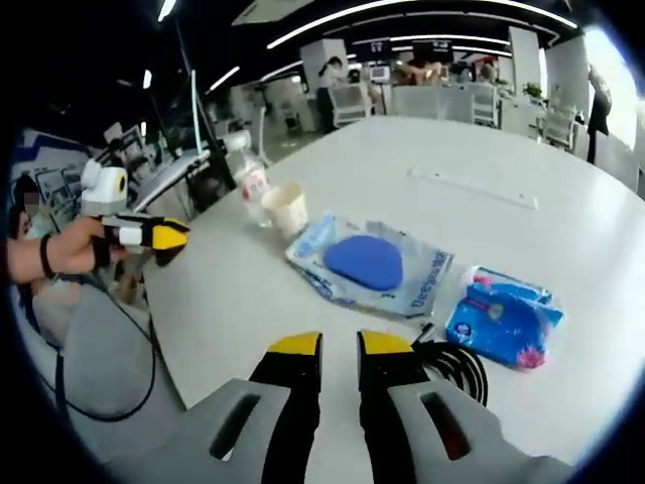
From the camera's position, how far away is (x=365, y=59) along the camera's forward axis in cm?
253.6

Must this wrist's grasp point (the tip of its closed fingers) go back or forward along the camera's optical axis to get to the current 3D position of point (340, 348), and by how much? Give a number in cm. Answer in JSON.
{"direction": "forward", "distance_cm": 7.1}

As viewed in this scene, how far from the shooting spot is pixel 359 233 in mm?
307

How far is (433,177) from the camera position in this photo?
1.314 feet

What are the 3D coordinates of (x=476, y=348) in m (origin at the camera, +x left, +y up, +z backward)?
(-0.142, -0.110, -0.154)

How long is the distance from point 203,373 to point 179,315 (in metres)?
0.126

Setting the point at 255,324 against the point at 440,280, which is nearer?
the point at 440,280

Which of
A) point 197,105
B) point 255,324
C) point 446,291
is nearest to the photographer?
point 446,291

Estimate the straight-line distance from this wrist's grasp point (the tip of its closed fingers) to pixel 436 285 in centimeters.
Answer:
12.3

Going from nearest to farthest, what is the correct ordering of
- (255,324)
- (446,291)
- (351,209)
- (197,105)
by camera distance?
(446,291) < (255,324) < (351,209) < (197,105)

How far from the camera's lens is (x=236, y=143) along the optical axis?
0.968ft

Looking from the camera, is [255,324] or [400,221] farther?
[400,221]

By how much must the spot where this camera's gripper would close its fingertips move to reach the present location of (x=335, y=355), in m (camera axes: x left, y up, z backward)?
(0.008, -0.065, -0.065)

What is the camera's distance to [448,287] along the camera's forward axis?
0.642ft

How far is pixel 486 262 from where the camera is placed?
0.225m

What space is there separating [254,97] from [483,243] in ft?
16.565

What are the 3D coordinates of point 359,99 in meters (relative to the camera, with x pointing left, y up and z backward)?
(-0.330, 1.683, -2.210)

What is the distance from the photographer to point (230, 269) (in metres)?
0.325

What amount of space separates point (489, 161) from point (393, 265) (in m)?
0.435

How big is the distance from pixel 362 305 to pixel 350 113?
2699 millimetres

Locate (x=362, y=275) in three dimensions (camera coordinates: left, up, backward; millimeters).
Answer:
(-36, -46, -250)

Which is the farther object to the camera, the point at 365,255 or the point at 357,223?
the point at 357,223

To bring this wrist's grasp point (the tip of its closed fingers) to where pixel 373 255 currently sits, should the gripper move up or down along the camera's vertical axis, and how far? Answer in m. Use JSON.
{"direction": "up", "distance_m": 0.032}

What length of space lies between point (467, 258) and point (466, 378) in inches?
6.15

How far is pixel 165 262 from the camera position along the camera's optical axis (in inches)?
15.00

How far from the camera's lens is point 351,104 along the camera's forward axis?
228.1 centimetres

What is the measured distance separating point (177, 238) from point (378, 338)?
24.8 cm
